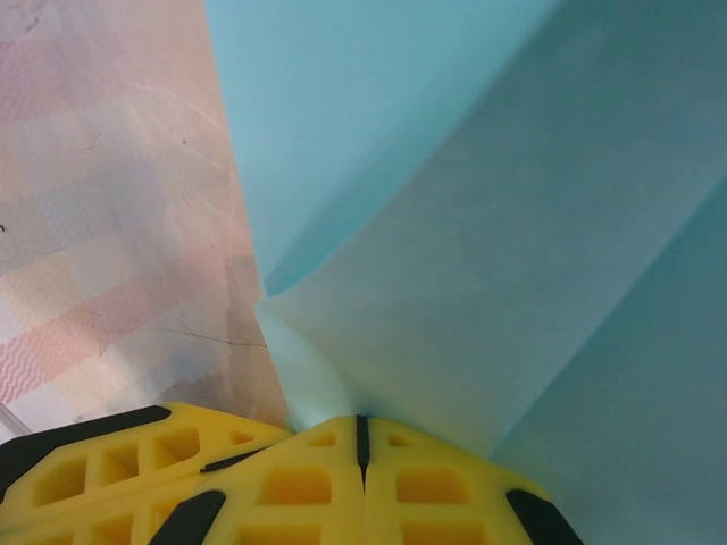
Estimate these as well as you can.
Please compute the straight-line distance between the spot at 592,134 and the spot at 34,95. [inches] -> Looks like 5 in.
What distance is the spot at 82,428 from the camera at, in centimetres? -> It's about 11 cm away.
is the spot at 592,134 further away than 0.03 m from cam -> yes
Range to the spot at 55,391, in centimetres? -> About 29 cm.
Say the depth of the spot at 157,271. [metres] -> Close to 0.12 m.
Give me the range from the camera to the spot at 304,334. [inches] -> Maybe 3 in.
